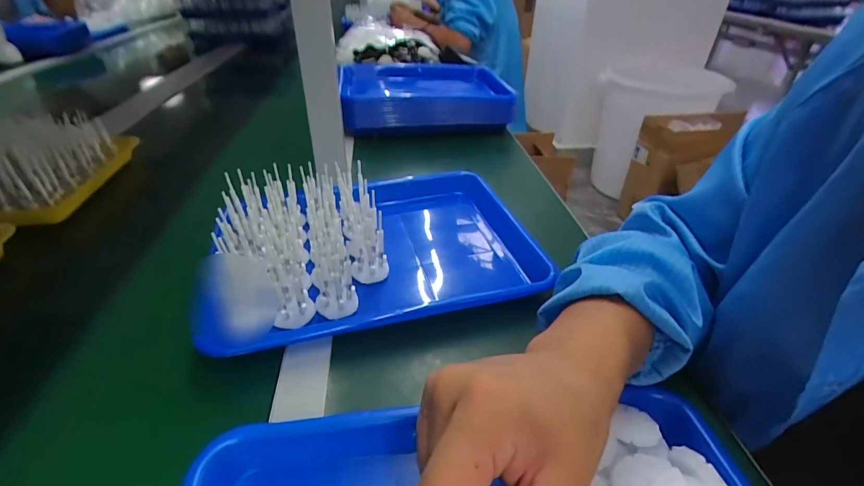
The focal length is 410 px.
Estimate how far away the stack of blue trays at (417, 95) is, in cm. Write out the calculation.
Edges: (341, 100), (517, 95)
Actual size ~ 35.9 cm
Apparent size = sqrt((517 - 341)**2 + (100 - 95)**2) = 176 px
Depth = focal length * actual size / apparent size = 410 * 35.9 / 176 = 83.6 cm
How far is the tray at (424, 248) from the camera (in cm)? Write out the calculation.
Edges: (192, 338), (554, 264)
Actual size ~ 40.0 cm
Apparent size = sqrt((554 - 192)**2 + (338 - 264)**2) = 369 px
Depth = focal length * actual size / apparent size = 410 * 40.0 / 369 = 44.4 cm
